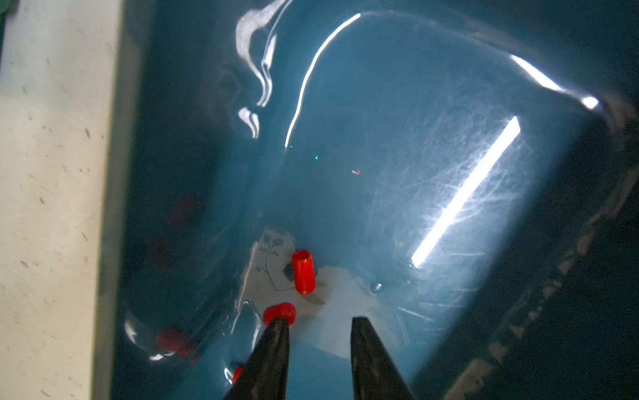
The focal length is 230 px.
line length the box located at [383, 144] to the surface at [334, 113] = 2.4 cm.
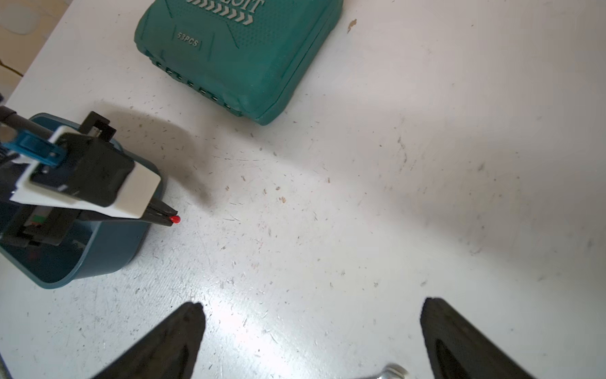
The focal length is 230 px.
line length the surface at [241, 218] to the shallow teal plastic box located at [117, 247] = 14.7 cm.
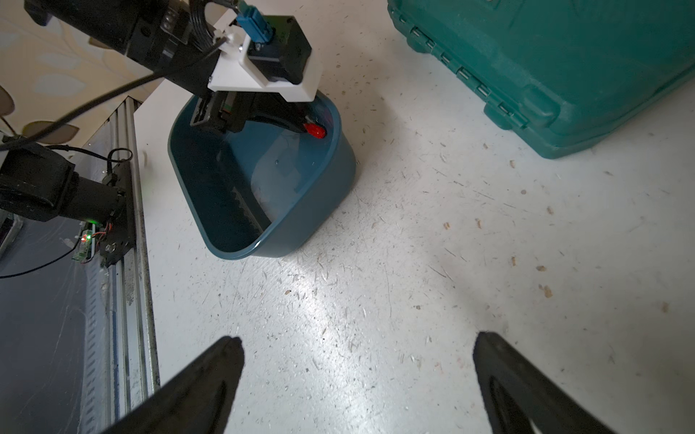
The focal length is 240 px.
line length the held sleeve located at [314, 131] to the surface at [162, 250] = 28.0 cm.
